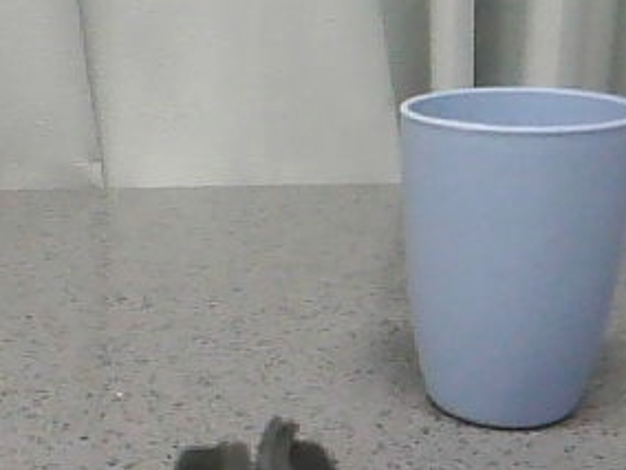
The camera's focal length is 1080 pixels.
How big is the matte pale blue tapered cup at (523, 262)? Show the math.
Physical size ≈ 12.2 cm
Opposite edges: (523, 89), (523, 426)
Apparent size = 426 − 89 = 337 px
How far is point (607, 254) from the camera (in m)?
0.35
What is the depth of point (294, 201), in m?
0.65
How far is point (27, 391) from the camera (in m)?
0.40
